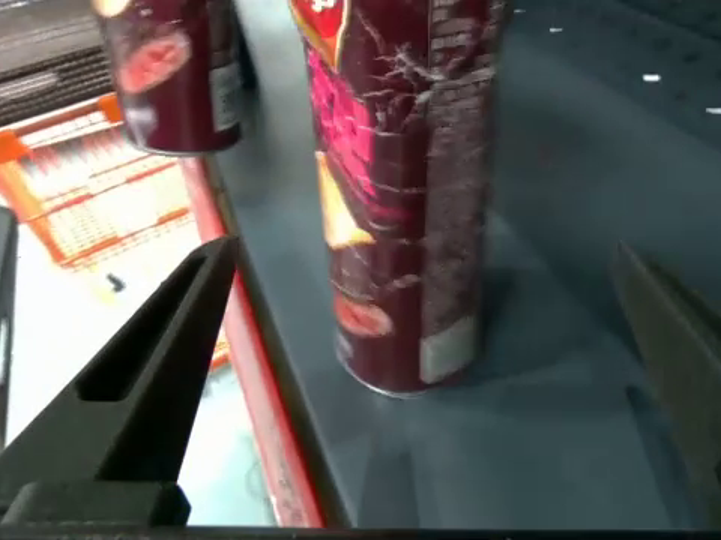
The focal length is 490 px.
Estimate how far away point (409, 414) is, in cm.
22.4
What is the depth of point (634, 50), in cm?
34.1
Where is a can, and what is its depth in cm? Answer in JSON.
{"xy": [171, 38], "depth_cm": 24.1}
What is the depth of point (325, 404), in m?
0.23
